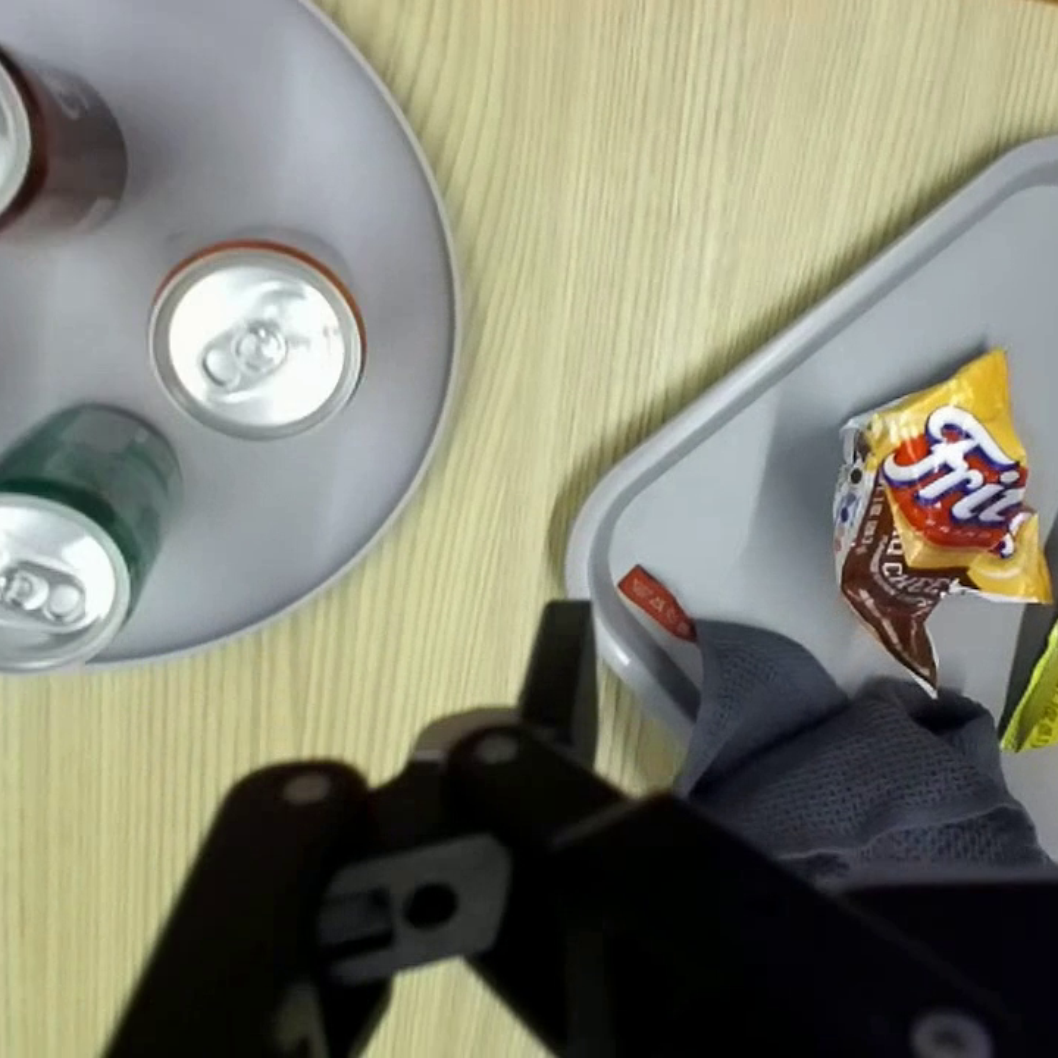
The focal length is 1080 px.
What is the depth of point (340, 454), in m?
0.409
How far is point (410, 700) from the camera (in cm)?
44.9
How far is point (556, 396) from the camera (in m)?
0.427
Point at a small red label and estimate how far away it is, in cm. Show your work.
Pixel: (644, 589)
Endpoints: (625, 574), (696, 633)
Size in pixels = √((696 - 625)² + (633 - 574)²) = 92 px
Real size ≈ 4.2 cm
Depth = focal length · real size / size in pixels = 1080 · 4.2 / 92 = 49.3 cm
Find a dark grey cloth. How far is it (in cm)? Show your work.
Pixel: (853, 781)
Endpoints: (696, 723), (1035, 838)
Size in pixels = √((1035 - 696)² + (838 - 723)²) = 358 px
Real size ≈ 16.4 cm
Depth = focal length · real size / size in pixels = 1080 · 16.4 / 358 = 49.5 cm
